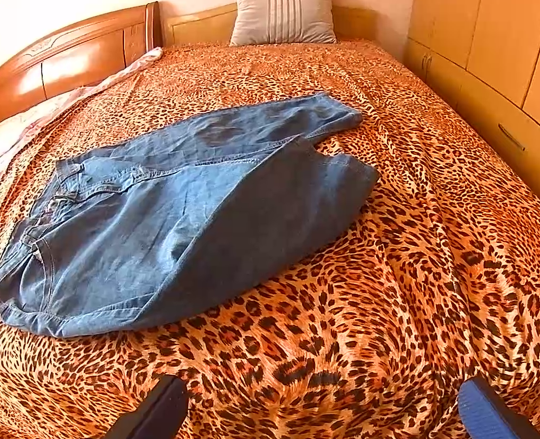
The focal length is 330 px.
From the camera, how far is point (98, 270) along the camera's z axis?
0.311 metres

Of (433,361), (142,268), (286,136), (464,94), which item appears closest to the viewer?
(433,361)

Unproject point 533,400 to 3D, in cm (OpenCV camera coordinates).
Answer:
(27.6, 18.0, 21.7)

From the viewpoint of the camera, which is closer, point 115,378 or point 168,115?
point 115,378

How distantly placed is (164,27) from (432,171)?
1871mm

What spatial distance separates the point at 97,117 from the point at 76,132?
8.5 cm

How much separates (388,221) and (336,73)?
68.5cm

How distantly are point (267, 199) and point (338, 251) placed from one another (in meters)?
0.088

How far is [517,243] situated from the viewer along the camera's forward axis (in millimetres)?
318

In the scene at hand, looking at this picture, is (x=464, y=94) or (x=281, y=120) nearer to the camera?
(x=281, y=120)

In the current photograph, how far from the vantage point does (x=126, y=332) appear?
262mm

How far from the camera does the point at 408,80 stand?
0.869m

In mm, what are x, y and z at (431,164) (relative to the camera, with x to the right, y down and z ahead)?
(247, -96, 462)

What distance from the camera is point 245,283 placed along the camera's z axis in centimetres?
28.2

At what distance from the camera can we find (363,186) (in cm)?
34.5

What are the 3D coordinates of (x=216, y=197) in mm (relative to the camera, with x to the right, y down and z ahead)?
(-55, -23, 334)

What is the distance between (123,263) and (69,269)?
0.237ft

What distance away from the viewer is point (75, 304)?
0.916 ft

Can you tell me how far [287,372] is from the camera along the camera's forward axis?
0.229 metres

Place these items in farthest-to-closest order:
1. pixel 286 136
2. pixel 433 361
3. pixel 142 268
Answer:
pixel 286 136
pixel 142 268
pixel 433 361

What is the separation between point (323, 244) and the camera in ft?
1.042

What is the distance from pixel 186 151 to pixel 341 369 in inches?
15.81
